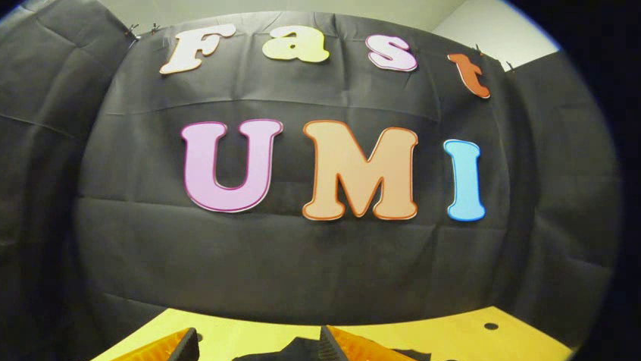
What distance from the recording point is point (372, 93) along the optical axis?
716mm

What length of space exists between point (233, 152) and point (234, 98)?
0.205 m

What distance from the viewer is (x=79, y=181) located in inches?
19.68

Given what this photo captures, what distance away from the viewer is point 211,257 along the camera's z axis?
0.546 metres

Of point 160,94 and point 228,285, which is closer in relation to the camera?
point 228,285

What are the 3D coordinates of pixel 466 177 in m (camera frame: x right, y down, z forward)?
(0.496, -0.034, 0.703)

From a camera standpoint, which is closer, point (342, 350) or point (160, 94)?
point (342, 350)

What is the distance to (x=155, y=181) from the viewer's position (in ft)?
1.869

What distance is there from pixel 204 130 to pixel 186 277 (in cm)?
48.4

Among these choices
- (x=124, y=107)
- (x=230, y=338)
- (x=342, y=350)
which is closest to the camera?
(x=342, y=350)

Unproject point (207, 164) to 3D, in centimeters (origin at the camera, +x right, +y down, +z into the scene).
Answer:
(-30.9, -5.9, 61.1)

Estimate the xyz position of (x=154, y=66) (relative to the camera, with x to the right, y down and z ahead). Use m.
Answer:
(-0.601, -0.558, 0.686)

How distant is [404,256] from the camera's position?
2.039 feet

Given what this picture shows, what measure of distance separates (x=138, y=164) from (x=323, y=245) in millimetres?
610

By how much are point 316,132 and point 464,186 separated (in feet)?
1.694

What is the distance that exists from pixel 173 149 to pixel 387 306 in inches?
32.14

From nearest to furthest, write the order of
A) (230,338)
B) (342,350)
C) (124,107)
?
(342,350), (230,338), (124,107)

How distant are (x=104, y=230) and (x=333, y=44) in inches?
41.13

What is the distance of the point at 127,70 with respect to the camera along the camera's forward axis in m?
0.663

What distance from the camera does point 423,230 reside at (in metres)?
0.649

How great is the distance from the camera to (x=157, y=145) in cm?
60.3

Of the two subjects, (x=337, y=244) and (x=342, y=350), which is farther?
(x=337, y=244)

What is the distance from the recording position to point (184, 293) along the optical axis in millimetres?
508
